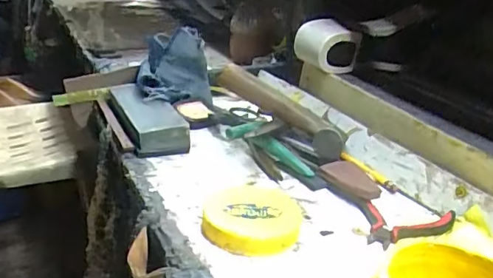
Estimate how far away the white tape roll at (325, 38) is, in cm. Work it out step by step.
Edges: (296, 31), (355, 59)
Real size across the view: about 9.4 cm
Apparent size = sqrt((355 - 296)^2 + (59 - 31)^2) = 65 px
Focal length: about 500 px
Depth = focal length * real size / apparent size = 500 * 9.4 / 65 = 72.3 cm
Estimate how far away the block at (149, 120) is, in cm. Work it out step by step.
Edges: (132, 83), (170, 154)
Real size across the view: about 10.5 cm
Apparent size = sqrt((170 - 132)^2 + (154 - 83)^2) = 81 px
Depth = focal length * real size / apparent size = 500 * 10.5 / 81 = 64.8 cm
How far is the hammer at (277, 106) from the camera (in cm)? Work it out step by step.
Edges: (223, 67), (341, 153)
Real size across the view: about 17.3 cm
Apparent size = sqrt((341 - 223)^2 + (153 - 67)^2) = 146 px
Depth = focal length * real size / apparent size = 500 * 17.3 / 146 = 59.2 cm
